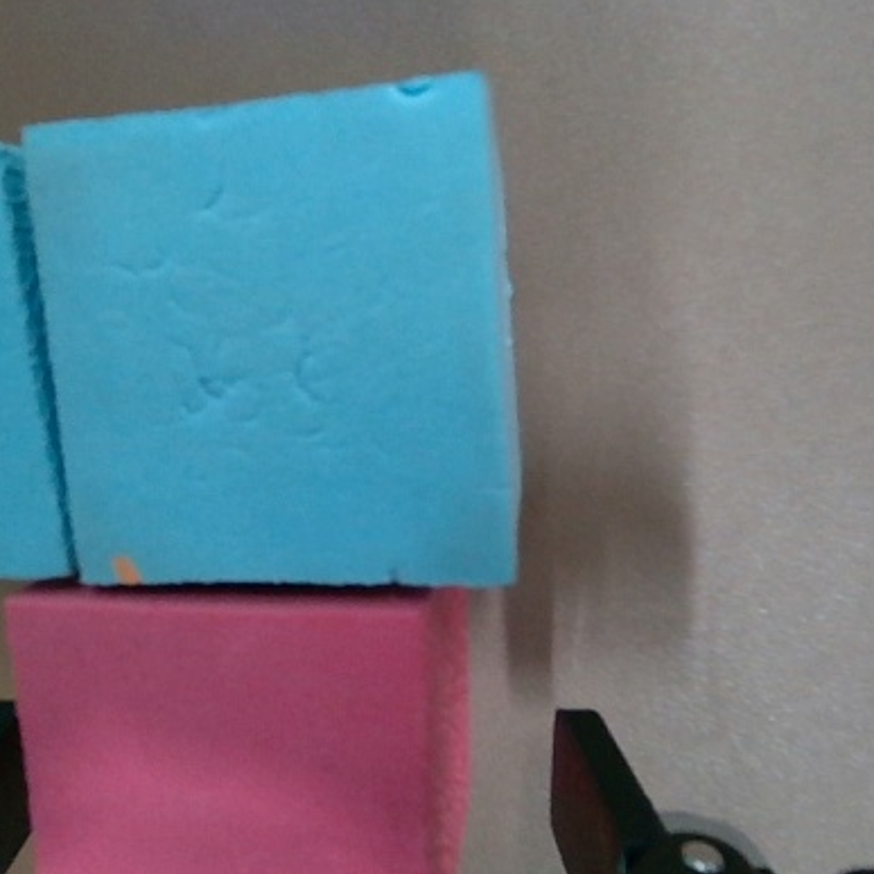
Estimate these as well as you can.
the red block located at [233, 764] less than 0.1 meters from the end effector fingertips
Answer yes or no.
Yes.

